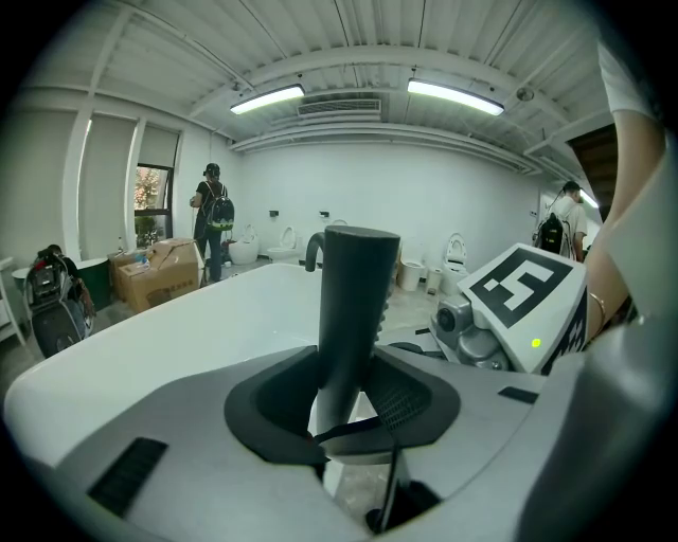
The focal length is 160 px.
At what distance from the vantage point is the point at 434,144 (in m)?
2.64

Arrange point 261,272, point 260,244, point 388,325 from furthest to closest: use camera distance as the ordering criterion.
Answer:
point 260,244 → point 388,325 → point 261,272

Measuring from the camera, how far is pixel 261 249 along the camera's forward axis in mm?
4106

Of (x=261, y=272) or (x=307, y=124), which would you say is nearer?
(x=261, y=272)

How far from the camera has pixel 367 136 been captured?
289.9 centimetres

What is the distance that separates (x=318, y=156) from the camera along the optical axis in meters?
3.29

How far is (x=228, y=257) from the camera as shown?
3.46m

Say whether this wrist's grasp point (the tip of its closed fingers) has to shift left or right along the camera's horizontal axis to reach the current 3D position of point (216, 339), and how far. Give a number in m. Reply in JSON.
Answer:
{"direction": "left", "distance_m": 0.680}

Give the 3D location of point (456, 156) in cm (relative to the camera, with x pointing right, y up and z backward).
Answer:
(250.0, 242.6, -270.3)

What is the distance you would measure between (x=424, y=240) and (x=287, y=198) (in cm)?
333.1

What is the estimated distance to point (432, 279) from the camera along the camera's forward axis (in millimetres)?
2773

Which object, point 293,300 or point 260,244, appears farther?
point 260,244

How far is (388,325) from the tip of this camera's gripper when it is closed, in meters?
1.98

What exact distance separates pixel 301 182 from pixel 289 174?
1.339 feet

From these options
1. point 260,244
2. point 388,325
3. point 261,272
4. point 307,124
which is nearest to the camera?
point 261,272

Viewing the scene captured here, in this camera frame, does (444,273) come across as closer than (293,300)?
No

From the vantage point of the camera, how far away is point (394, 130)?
2.50 metres

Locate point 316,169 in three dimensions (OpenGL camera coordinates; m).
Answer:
(-0.615, 2.216, -3.371)

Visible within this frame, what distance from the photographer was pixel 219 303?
0.71 meters

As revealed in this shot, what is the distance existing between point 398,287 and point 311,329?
2.33 meters

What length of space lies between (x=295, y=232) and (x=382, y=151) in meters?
2.60

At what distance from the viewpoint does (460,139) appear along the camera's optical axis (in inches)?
88.19

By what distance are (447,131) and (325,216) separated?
3165mm

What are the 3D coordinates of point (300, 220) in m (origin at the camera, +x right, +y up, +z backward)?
(-1.018, 1.078, -3.706)

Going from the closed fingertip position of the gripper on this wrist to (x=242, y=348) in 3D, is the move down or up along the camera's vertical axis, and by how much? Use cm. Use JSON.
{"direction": "down", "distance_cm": 46.6}

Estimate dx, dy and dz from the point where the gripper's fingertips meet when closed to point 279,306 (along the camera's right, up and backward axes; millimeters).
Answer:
(-499, -263, -1062)

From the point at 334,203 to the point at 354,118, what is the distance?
1.81 meters
